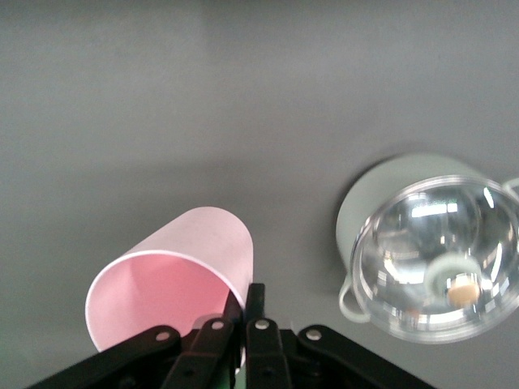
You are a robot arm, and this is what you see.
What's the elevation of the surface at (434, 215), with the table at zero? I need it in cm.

3.9

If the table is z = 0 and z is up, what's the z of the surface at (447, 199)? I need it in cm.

4.4

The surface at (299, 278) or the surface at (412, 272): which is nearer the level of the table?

surface at (299, 278)

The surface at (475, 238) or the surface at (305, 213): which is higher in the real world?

surface at (475, 238)

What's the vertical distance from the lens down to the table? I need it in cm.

50.2

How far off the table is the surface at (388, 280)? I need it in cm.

5.7

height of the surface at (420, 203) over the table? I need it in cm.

3.9

